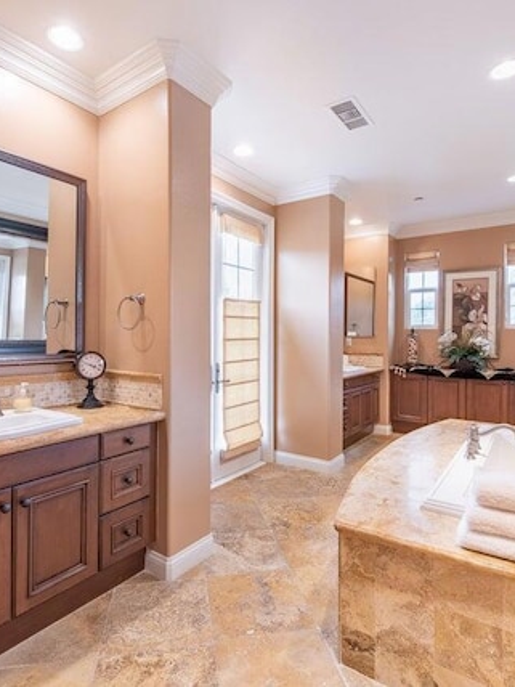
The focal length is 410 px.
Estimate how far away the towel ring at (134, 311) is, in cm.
224.2
